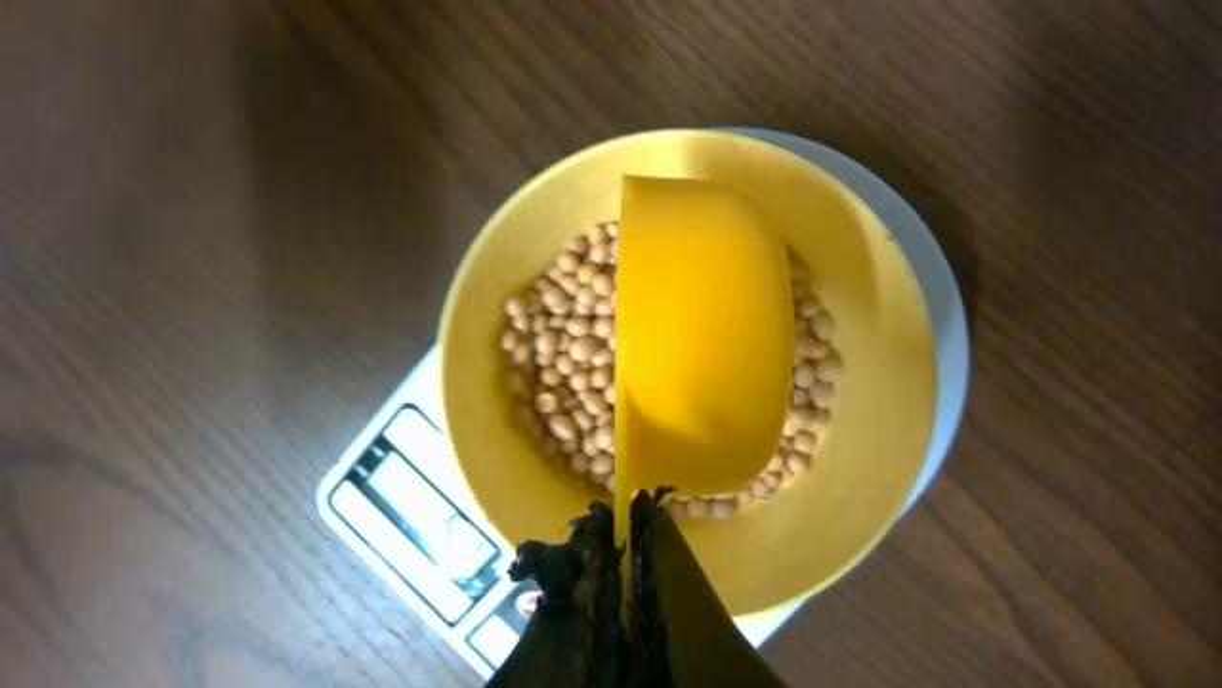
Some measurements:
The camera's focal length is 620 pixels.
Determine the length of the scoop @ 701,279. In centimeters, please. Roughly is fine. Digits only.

5

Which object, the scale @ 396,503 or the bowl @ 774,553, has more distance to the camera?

scale

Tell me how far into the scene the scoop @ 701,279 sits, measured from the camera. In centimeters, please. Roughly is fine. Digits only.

10

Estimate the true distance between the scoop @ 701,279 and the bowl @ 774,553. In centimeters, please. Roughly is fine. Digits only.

10

